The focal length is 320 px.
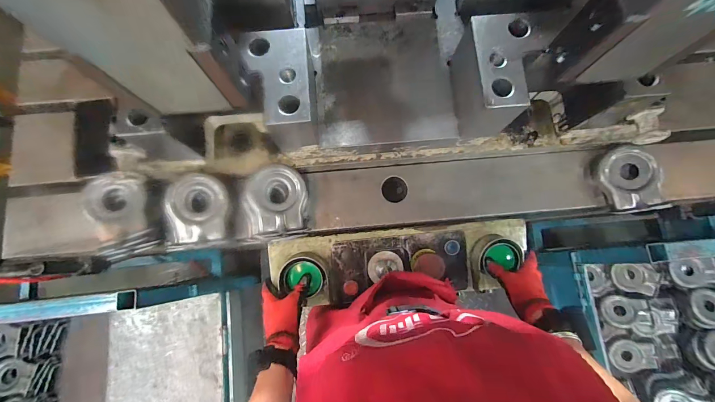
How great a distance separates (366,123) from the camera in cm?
50.7

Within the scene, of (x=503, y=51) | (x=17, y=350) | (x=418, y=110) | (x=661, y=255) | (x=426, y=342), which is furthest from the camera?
(x=17, y=350)

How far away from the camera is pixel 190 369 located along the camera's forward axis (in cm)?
91.1

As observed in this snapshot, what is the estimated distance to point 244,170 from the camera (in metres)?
0.585

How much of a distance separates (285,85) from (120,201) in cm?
37.5

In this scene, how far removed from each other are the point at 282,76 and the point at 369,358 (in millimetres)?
341

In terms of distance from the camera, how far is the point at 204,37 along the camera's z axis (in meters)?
0.254

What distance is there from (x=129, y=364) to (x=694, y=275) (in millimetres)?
1602

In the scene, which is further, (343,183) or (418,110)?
(343,183)

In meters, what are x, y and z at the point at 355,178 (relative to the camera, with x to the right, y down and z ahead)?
(-0.004, -0.044, 0.610)

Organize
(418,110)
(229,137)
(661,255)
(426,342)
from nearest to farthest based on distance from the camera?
(426,342), (418,110), (229,137), (661,255)

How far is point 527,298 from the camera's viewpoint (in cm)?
51.7

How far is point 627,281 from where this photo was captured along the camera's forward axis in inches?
35.70

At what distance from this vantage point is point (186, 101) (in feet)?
1.068

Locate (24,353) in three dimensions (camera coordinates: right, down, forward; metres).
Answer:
(-0.863, 0.395, 0.821)

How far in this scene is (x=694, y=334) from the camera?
33.33 inches

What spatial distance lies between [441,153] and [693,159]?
1.754ft

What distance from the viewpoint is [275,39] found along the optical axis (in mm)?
407

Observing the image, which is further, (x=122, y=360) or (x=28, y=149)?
(x=122, y=360)

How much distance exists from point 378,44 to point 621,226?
168.0 centimetres

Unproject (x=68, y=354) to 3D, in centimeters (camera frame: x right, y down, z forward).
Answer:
(-81.9, 43.6, 89.9)

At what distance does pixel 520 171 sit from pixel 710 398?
82.6 centimetres

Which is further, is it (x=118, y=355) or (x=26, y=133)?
(x=118, y=355)
